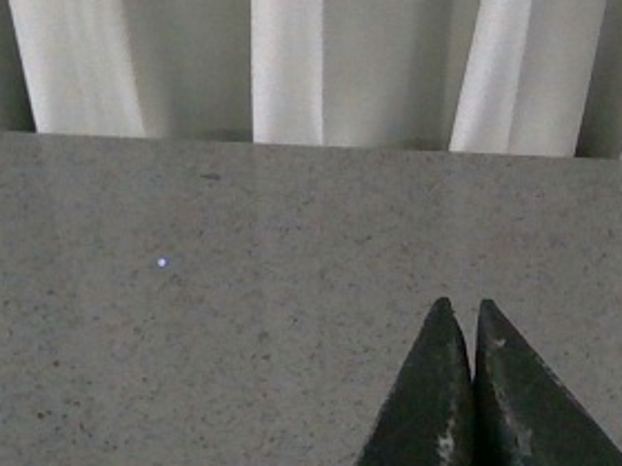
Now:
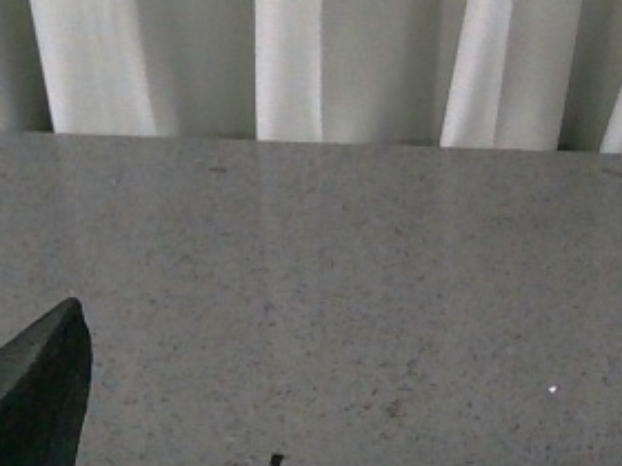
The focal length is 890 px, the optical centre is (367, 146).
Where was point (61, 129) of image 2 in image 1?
[43, 129]
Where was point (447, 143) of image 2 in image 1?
[457, 147]
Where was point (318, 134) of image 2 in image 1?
[319, 137]
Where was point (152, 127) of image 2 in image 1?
[140, 128]
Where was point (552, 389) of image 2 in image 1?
hidden
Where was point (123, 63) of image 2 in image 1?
[108, 61]
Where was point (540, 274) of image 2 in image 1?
[557, 300]
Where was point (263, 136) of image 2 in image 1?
[259, 139]
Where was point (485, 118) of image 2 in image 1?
[498, 121]
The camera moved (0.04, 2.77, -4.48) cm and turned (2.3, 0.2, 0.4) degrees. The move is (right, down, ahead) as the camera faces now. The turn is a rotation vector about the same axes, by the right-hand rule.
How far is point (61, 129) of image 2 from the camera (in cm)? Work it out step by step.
In image 1: (43, 129)
Lens distortion: small
Corrected for the turn = (43, 129) rotated by (-2.3, -0.2, -0.4) degrees = (39, 167)
Shift in y = 167 - 129 = 38 px
Pixels from centre = 167 - 146 = 21 px
Depth = (focal length · move down - pixels from centre · move ahead) / shift = (890 · 2.77 - 21 · (-4.48)) / 38 = (2465.3 - (-94.08)) / 38 = 2559.38 / 38 = 67.4 cm
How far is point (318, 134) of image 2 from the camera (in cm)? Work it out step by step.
In image 1: (319, 137)
Lens distortion: small
Corrected for the turn = (319, 137) rotated by (-2.3, -0.2, -0.4) degrees = (316, 173)
Shift in y = 173 - 134 = 39 px
Pixels from centre = 173 - 146 = 27 px
Depth = (focal length · move down - pixels from centre · move ahead) / shift = (890 · 2.77 - 27 · (-4.48)) / 39 = (2465.3 - (-120.96)) / 39 = 2586.26 / 39 = 66.3 cm
